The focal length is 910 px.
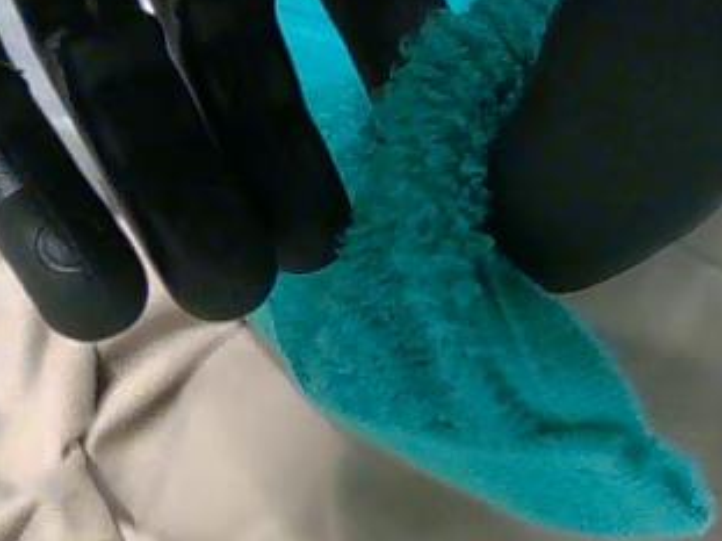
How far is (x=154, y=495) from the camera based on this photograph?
0.286 metres

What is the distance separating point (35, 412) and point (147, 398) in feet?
0.126

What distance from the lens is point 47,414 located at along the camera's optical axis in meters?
0.294

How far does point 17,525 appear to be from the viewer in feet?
0.827

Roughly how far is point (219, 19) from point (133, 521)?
198mm

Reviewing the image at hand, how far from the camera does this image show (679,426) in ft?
0.566

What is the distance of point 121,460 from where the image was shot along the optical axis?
0.295 metres

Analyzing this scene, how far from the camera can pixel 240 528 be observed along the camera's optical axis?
9.62 inches

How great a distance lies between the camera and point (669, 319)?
185 mm

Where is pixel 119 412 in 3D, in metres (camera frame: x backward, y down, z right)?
(-0.293, 0.046, -0.079)

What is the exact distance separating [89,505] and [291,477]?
0.066 meters

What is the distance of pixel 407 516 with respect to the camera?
176 mm

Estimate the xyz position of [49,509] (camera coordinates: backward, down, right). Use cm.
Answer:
(-25.5, 6.9, -9.0)

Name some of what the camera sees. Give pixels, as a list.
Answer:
- towel [509, 388]
